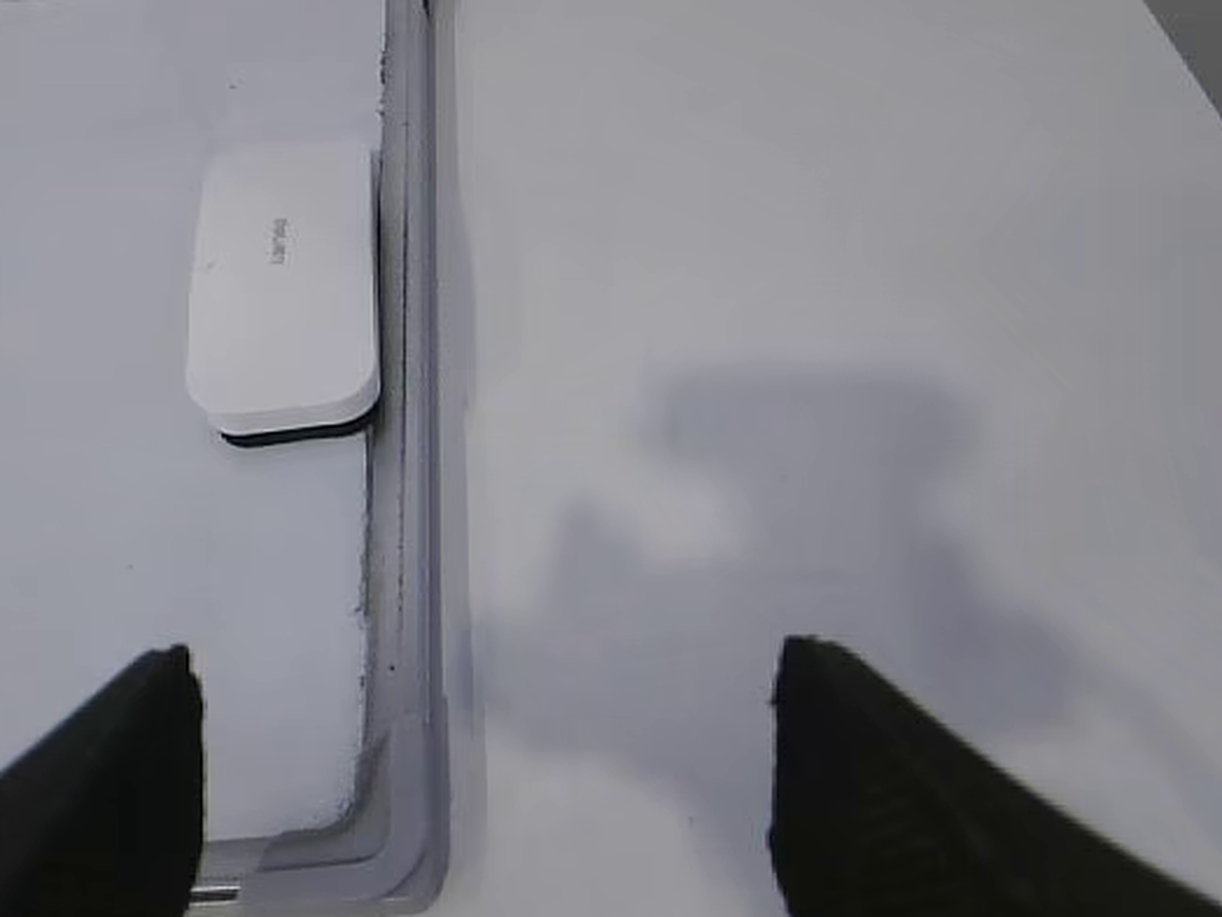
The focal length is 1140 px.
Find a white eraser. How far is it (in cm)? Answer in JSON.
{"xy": [283, 320], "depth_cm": 37.0}
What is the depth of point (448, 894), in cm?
29.6
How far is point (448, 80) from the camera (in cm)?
49.9
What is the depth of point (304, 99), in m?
0.488
